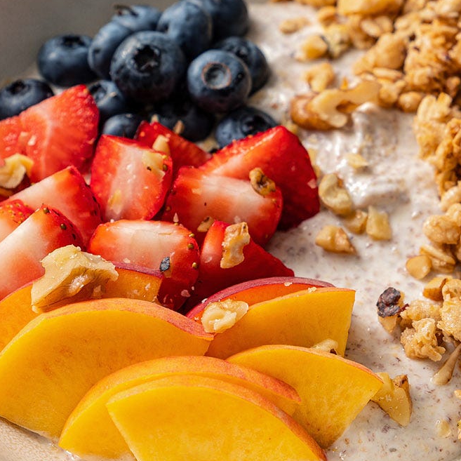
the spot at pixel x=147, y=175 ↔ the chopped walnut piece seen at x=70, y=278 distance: 3 centimetres
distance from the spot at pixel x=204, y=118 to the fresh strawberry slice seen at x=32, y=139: 4 centimetres
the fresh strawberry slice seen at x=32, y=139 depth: 31 centimetres
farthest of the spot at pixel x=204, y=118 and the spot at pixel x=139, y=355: The spot at pixel x=204, y=118
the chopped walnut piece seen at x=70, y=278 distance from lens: 27 centimetres
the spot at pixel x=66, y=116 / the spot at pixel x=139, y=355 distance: 6 centimetres
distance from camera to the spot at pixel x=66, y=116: 32 centimetres
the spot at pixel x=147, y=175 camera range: 30 centimetres
